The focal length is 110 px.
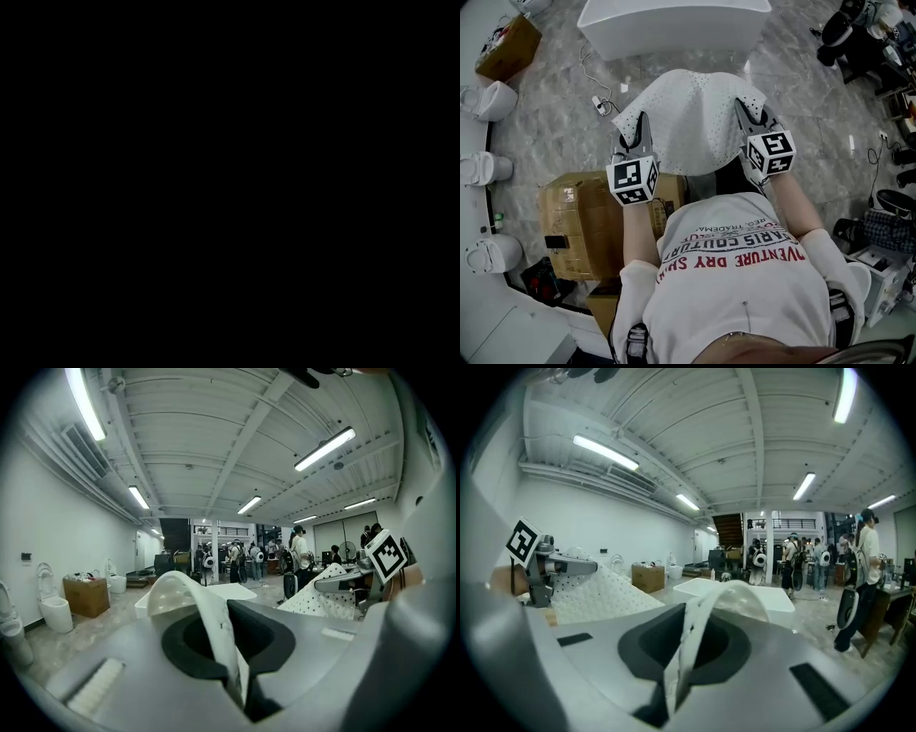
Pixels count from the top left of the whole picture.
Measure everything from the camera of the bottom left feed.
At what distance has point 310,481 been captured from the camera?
222.3 centimetres

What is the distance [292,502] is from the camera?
3533 mm

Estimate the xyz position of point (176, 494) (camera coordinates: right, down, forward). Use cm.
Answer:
(-157.2, -171.1, 302.6)

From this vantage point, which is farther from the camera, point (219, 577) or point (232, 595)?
point (219, 577)

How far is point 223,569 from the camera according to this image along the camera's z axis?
492.1 cm

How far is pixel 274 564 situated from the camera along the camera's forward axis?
5.691 metres

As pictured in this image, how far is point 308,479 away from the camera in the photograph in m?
2.156

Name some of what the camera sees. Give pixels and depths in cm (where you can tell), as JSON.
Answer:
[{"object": "bathtub", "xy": [242, 590], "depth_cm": 158.5}, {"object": "mat", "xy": [214, 624]}]

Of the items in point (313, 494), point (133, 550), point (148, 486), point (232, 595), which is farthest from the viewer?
point (133, 550)

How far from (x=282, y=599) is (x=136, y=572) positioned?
6101mm

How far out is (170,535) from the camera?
5081 millimetres

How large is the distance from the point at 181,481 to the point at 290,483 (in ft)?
9.749

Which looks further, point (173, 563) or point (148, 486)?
point (173, 563)

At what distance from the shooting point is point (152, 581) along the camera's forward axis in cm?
373.6

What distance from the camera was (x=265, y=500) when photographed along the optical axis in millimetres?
3570

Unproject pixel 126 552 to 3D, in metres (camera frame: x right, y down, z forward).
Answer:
(-4.285, 0.168, 3.613)

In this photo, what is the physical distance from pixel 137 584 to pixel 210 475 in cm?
439.7

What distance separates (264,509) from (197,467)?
10.985ft
